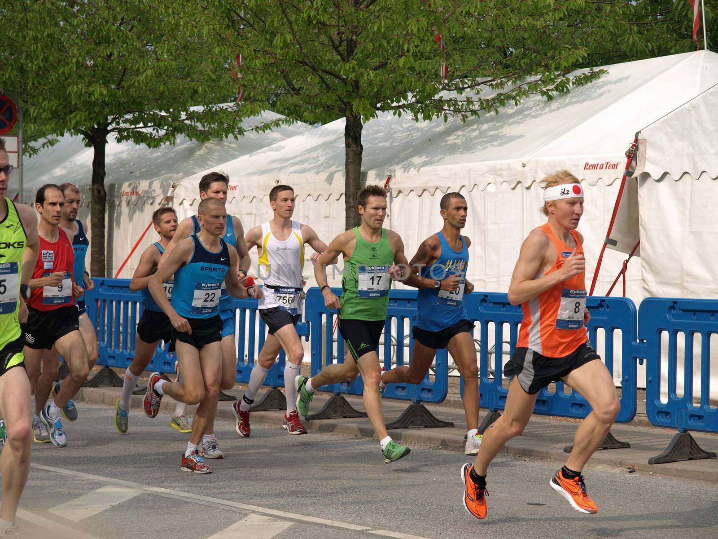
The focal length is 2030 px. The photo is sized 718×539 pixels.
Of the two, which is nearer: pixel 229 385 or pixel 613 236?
pixel 229 385

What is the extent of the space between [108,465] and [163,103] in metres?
24.2

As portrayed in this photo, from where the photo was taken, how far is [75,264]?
1922 centimetres

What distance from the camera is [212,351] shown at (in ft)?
49.3

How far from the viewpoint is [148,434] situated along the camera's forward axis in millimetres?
19078

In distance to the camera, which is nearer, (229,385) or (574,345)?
(574,345)

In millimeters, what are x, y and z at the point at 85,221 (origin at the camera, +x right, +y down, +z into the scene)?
(-5573, -981, 41344)

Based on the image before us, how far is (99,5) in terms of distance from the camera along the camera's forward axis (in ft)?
121

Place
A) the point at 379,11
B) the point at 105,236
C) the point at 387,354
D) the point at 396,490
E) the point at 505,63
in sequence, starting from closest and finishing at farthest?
the point at 396,490 < the point at 387,354 < the point at 379,11 < the point at 505,63 < the point at 105,236

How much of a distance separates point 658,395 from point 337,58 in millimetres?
13584

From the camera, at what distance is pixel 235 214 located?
107ft

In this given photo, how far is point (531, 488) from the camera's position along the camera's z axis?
14047 mm

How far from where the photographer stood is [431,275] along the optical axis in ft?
55.6

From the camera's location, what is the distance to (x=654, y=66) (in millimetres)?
28625

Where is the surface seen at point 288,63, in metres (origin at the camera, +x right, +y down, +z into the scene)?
(-0.98, -2.86, 28.25)

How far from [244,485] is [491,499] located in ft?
5.93

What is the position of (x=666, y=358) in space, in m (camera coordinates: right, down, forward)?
(3.13, 0.90, 20.73)

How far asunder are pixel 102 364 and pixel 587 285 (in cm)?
627

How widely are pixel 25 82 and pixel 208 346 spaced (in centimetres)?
2424

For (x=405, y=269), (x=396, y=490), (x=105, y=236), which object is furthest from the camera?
(x=105, y=236)

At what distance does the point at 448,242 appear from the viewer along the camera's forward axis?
17.1 m

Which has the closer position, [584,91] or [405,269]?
[405,269]

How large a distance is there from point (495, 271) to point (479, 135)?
3423 millimetres
